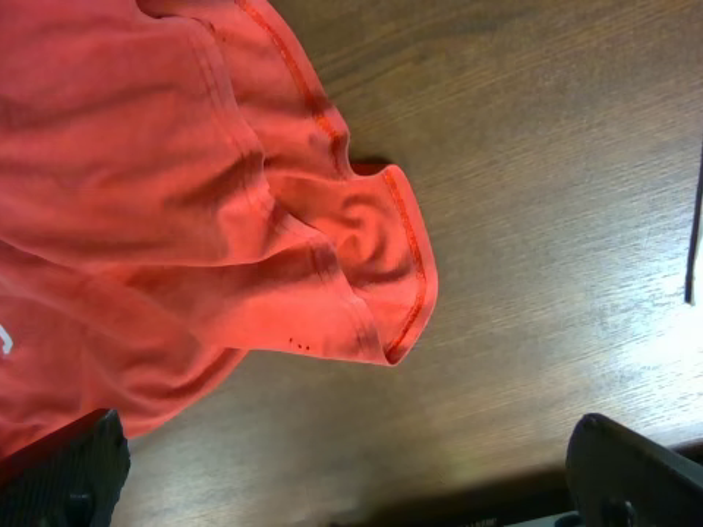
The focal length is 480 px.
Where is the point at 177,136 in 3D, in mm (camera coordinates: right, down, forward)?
(-116, -84, 315)

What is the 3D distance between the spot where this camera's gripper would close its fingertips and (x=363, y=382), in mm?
263

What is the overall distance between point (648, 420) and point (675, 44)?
0.243m

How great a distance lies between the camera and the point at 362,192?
0.309m

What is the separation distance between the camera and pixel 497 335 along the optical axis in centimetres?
32.8

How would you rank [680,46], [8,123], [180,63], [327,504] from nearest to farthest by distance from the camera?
[680,46], [180,63], [8,123], [327,504]

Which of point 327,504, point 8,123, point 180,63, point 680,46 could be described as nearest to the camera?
point 680,46

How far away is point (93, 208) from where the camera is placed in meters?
0.339

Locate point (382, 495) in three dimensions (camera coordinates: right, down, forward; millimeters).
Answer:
(25, 185, 378)

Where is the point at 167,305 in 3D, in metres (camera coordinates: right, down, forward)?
(-0.133, 0.030, 0.342)

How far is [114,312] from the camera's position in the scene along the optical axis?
354 mm

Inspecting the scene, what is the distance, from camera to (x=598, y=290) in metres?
0.310

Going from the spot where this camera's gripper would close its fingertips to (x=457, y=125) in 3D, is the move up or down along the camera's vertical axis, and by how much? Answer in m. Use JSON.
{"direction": "up", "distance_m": 0.120}

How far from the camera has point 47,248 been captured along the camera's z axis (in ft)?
1.137

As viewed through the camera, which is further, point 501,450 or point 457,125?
point 501,450

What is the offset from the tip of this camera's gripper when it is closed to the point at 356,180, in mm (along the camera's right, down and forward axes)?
(4, -88, 213)

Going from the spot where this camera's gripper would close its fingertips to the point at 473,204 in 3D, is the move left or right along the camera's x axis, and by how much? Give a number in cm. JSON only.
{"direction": "right", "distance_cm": 7.9}

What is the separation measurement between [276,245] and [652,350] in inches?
10.29

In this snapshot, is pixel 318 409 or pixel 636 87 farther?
pixel 318 409

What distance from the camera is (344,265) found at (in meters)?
0.323

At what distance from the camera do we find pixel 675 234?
11.57 inches

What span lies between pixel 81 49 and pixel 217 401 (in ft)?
0.885

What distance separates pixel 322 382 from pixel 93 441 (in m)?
0.281

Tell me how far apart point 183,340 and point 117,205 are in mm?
108

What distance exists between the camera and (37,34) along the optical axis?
312 mm

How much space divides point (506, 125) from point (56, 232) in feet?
1.057
